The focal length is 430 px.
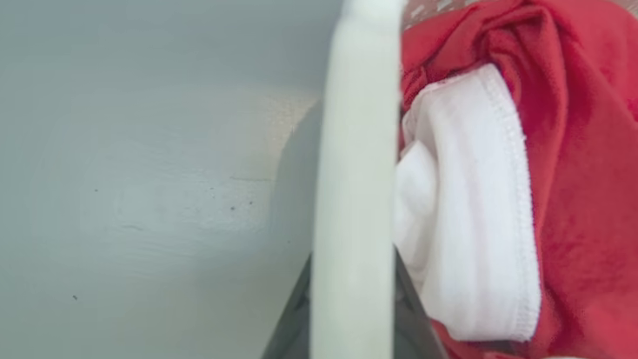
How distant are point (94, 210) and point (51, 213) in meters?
0.019

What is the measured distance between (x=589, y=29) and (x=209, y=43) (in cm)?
16.1

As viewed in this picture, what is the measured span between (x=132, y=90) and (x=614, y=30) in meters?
0.194

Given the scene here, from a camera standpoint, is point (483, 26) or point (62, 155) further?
point (62, 155)

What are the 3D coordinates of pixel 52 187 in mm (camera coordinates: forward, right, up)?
(204, -123, -4)

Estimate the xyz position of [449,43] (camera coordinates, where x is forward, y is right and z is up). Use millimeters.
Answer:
(131, 40, 41)

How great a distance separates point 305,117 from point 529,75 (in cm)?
12.2

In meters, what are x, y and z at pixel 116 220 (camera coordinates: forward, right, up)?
(0.209, -0.097, -0.020)

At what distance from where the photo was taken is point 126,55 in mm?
207

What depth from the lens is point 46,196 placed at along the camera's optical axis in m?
0.204

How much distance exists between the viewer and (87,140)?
206 millimetres

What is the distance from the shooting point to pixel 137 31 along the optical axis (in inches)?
8.16

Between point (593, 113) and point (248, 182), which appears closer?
point (593, 113)

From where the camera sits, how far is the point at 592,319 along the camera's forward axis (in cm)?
9.6

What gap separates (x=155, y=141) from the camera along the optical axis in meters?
0.211

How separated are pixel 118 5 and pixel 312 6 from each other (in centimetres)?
8.9

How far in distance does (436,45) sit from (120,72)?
0.478ft

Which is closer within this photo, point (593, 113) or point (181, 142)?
point (593, 113)

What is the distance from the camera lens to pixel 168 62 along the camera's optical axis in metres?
0.211

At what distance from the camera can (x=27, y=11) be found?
198mm

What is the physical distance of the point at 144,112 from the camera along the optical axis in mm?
210
